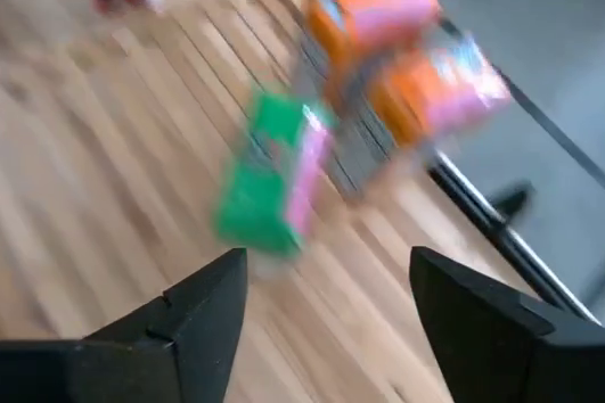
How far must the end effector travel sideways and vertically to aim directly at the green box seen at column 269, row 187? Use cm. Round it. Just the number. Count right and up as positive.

(-2, 0)

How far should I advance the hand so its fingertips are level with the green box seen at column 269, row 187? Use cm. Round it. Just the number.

6

